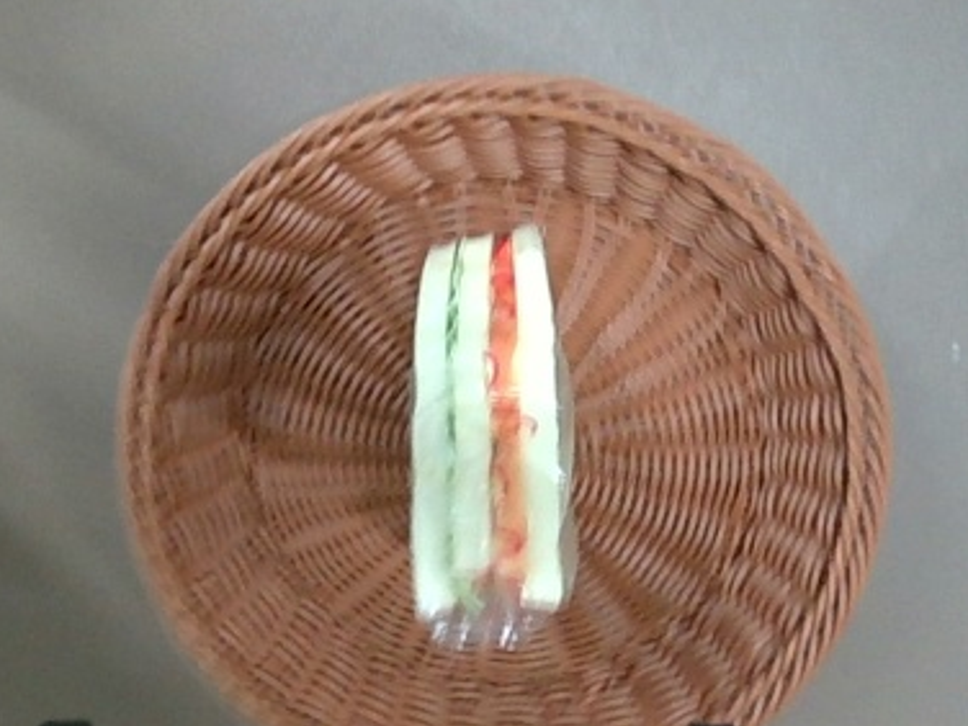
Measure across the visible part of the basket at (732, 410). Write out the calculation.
Real size ≈ 29.0 cm
Edge pixels: (122, 446), (886, 446)
Size in pixels = 886 − 122 = 764 px
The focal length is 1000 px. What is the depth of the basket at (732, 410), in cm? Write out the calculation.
Distance from the camera = focal length × real size ÷ size in pixels = 1000 × 29.0 ÷ 764 = 38.0 cm
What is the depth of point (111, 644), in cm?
46.8
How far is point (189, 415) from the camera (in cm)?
40.3
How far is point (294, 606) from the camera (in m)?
0.438
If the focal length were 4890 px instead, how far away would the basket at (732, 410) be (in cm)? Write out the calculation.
Distance from the camera = focal length × real size ÷ size in pixels = 4890 × 29.0 ÷ 764 = 185.6 cm
